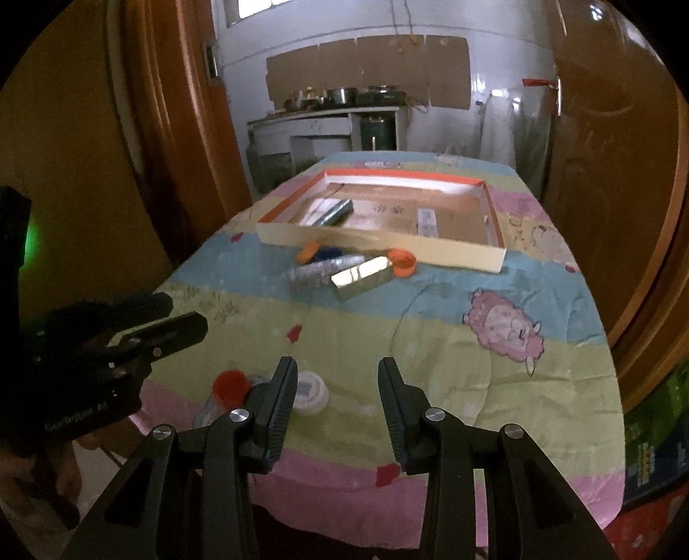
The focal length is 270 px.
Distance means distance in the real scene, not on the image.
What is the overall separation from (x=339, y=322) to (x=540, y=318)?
0.620 feet

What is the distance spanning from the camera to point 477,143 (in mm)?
1636

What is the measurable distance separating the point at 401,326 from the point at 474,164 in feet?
1.91

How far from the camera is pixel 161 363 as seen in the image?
211 millimetres

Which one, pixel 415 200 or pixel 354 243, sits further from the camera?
pixel 415 200

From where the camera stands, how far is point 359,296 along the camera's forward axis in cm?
24.8

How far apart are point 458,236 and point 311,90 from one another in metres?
2.30

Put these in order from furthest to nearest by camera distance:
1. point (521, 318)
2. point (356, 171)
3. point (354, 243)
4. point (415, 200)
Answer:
point (356, 171) > point (415, 200) > point (354, 243) > point (521, 318)

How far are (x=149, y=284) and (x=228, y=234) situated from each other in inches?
5.75

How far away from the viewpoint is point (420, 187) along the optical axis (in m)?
0.42

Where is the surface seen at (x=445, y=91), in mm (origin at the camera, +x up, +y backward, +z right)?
(1580, -1497, 821)

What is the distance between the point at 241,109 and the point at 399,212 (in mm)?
2743

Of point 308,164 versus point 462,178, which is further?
point 308,164

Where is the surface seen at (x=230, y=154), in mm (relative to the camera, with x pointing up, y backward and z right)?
(245, -387, -190)

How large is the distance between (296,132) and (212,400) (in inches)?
78.38

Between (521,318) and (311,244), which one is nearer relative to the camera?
(521,318)

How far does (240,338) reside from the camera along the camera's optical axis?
0.23m

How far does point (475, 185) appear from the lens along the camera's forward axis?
379mm

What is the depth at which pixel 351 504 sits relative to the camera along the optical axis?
119mm

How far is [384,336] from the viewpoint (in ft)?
0.69

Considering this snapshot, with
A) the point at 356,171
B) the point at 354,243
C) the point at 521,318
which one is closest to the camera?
the point at 521,318

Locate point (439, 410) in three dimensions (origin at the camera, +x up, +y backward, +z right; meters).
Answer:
(-0.038, -0.078, 0.033)

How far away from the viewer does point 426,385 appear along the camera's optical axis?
17.2 cm
